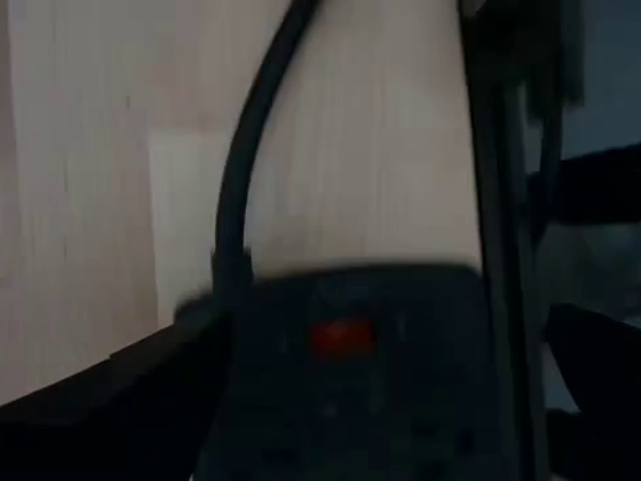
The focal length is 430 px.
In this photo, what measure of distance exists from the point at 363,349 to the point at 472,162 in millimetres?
81

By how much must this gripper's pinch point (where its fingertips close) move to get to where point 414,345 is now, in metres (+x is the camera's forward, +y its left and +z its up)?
(0.040, -0.015, -0.016)

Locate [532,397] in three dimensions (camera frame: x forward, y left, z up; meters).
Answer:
(0.153, -0.078, -0.058)

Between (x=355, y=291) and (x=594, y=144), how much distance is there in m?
0.116

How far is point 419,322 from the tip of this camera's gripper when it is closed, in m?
0.045

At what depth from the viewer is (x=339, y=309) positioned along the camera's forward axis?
0.486ft

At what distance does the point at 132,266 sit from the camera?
0.153m

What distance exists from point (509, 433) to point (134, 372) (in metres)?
0.135

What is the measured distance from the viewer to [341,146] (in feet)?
0.527

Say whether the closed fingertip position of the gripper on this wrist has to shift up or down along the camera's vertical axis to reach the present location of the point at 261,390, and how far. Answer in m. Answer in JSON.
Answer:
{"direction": "down", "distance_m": 0.030}

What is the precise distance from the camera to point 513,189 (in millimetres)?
162

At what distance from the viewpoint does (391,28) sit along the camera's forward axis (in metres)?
0.165

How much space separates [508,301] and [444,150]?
6.2cm

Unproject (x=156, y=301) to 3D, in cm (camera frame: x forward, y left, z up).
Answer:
(15.3, 5.6, -2.1)

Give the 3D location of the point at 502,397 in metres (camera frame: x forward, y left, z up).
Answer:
(0.151, -0.066, -0.057)

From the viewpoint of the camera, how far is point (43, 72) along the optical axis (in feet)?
0.513

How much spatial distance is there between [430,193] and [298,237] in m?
0.052

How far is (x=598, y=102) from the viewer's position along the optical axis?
6.65 inches

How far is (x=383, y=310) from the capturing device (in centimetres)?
14.9

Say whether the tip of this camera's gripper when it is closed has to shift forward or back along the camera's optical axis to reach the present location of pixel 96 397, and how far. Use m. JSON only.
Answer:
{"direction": "back", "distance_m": 0.046}

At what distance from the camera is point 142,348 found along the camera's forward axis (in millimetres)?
81

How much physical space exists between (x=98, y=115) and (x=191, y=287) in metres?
0.069
